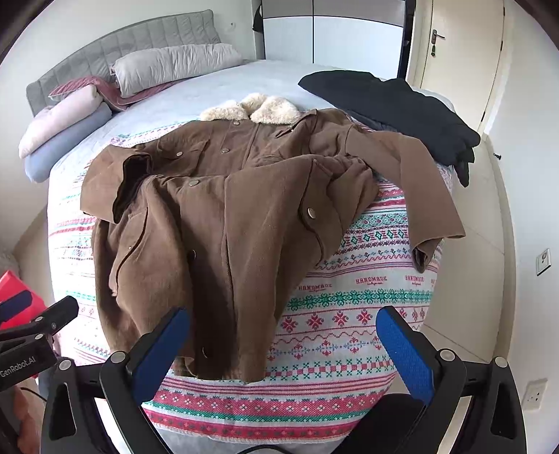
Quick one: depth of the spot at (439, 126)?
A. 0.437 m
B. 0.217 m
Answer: A
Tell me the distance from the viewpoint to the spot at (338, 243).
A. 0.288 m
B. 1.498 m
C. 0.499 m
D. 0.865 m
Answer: A
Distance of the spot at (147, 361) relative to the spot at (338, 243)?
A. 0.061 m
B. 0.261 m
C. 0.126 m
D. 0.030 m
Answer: B
